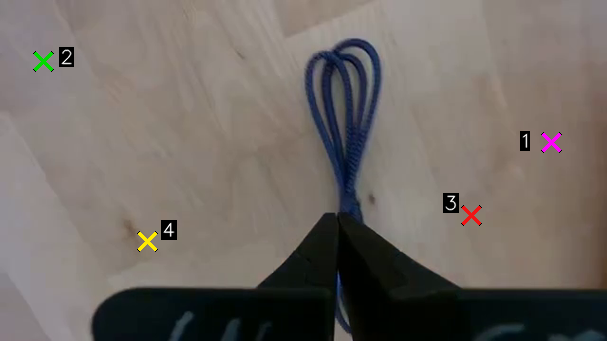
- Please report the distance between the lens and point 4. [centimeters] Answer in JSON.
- {"value_cm": 16.3}
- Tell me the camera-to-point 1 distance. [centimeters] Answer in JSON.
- {"value_cm": 15.7}
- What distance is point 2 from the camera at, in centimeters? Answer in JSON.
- {"value_cm": 14.6}
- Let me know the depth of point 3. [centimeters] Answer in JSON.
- {"value_cm": 16.4}
